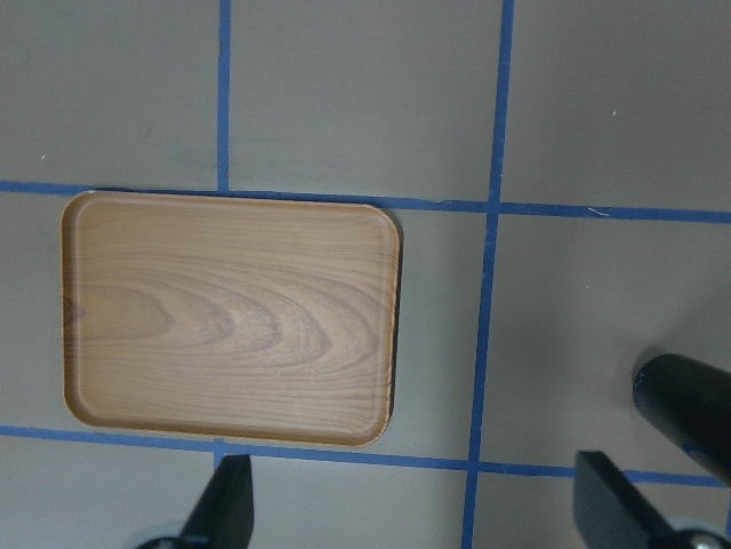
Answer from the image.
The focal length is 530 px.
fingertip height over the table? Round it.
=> 33 cm
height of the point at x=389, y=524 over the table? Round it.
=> 0 cm
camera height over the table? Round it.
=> 48 cm
